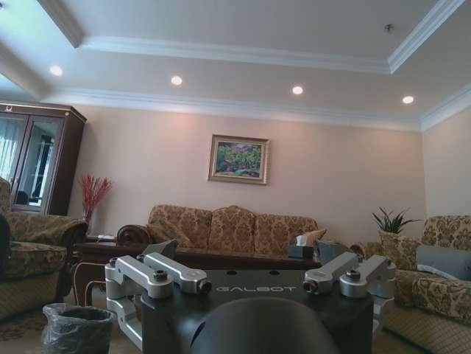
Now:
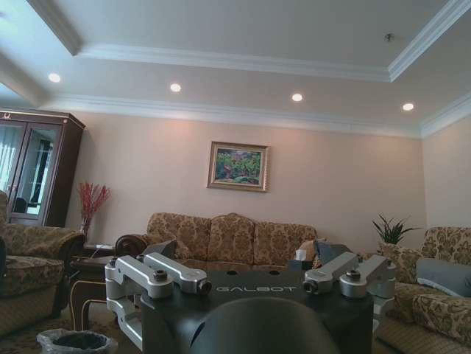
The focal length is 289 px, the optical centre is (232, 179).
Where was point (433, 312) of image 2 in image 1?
[433, 293]
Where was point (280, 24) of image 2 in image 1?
[280, 15]
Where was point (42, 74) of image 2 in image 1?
[44, 67]
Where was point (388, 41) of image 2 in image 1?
[388, 32]
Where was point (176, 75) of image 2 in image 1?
[178, 68]
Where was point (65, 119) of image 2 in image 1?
[66, 112]
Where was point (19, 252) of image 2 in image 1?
[22, 239]
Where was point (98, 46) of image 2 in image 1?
[100, 38]
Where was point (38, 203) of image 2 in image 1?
[39, 198]
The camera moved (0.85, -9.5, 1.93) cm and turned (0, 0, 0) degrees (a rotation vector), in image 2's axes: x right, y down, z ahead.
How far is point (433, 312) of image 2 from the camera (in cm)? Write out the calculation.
Same point in image 1: (433, 293)
Lens distortion: small
Without the rotation = (433, 293) rotated by (0, 0, 0) degrees = (433, 293)
Shift in y = 293 - 312 = -19 px
Pixels from centre = 293 - 179 = 114 px
Depth = (focal length * move down - pixels from centre * move ahead) / shift = (289 * (-9.5) - 114 * 1.93) / (-19) = (-2745.5 - 220.02) / (-19) = -2965.52 / (-19) = 156.1 cm
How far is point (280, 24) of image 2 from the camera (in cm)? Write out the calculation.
Same point in image 1: (280, 15)
Lens distortion: small
Without the rotation = (280, 15) rotated by (0, 0, 0) degrees = (280, 15)
Shift in y = 15 - 24 = -9 px, too small to triangulate
Estimated depth: about 259.5 cm
